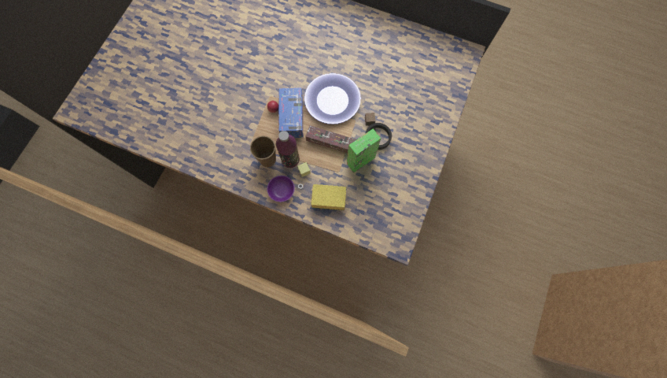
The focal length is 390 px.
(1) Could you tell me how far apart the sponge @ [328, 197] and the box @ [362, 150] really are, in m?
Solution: 0.20 metres.
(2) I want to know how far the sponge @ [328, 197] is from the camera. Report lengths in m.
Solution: 1.29 metres.
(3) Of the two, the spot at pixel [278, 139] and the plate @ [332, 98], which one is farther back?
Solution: The plate @ [332, 98].
